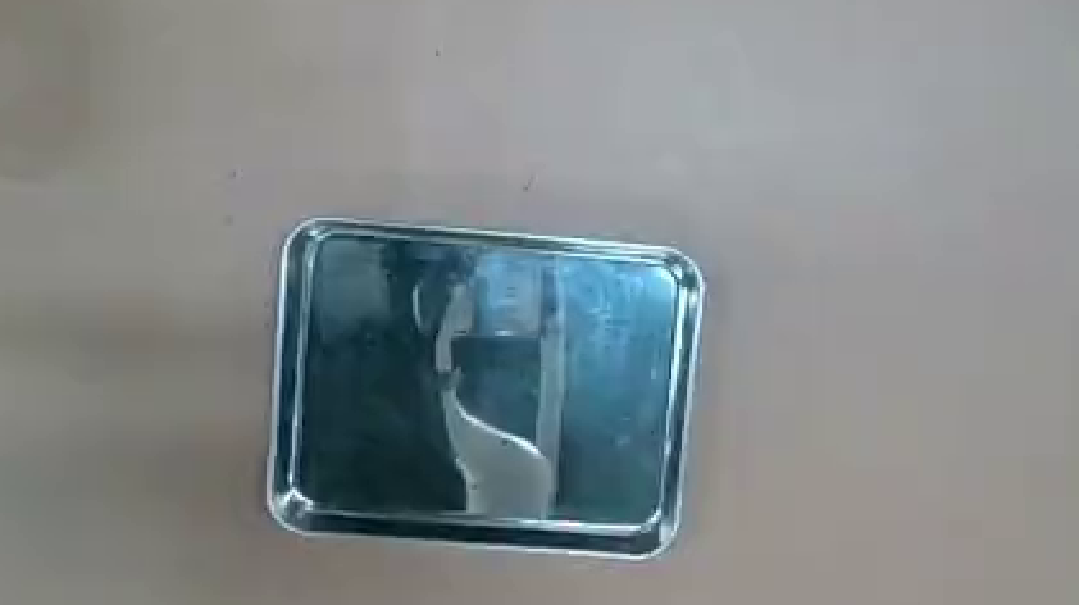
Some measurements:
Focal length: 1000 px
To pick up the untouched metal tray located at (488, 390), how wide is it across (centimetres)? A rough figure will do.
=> Just about 27 centimetres.
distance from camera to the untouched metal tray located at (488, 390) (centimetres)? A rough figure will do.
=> 64 centimetres, roughly.
